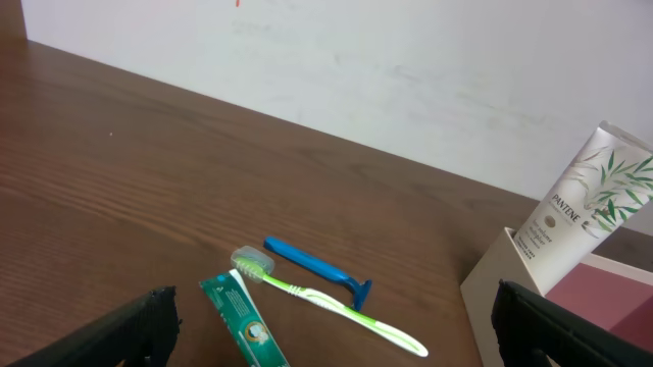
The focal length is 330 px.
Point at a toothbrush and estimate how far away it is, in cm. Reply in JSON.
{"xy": [246, 265], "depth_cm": 29.4}
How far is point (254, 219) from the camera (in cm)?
36.5
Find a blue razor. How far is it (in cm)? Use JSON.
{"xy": [278, 246], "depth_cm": 32.7}
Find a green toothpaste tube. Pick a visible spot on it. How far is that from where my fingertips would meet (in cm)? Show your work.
Where the fingertips would meet: at (325, 301), depth ≈ 9.5 cm
Green toothpaste tube: at (225, 290), depth ≈ 26.9 cm
Forward = object depth - fingertip depth = 26.9 - 9.5 = 17.4 cm
Right of the fingertips ≈ -8.3 cm
Down from the fingertips ≈ 5.2 cm
Total distance = sqrt(forward^2 + right^2 + down^2) = sqrt(17.4^2 + (-8.3)^2 + 5.2^2) = 20.0 cm
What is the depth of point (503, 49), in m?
0.52
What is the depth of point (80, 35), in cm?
56.7
